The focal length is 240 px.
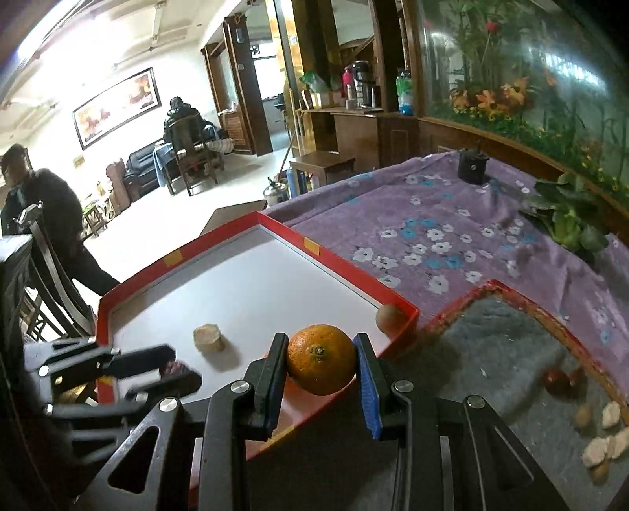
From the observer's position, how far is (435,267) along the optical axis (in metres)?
0.244

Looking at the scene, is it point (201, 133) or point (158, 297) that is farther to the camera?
point (201, 133)

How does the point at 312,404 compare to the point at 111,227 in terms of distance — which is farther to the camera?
the point at 111,227

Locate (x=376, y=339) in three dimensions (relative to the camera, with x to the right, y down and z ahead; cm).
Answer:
(4.9, 4.8, 18.9)

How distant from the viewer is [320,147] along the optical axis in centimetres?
194.4

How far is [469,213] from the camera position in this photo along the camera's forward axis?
310 mm

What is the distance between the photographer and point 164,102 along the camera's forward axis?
2.925 m

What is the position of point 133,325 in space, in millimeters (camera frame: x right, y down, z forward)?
(-214, 54, 220)

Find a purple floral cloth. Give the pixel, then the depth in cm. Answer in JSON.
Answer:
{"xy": [432, 212], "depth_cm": 32.1}

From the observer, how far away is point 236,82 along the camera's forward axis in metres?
2.559

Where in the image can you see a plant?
(566, 219)

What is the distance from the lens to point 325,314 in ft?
0.700

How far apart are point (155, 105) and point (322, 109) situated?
3814 mm

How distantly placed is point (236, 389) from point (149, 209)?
141.95 inches

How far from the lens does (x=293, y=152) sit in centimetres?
213.2

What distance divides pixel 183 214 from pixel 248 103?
2049 millimetres

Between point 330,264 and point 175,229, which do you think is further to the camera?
point 175,229

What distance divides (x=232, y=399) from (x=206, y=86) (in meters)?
5.202

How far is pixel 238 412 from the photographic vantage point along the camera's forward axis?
0.068 m
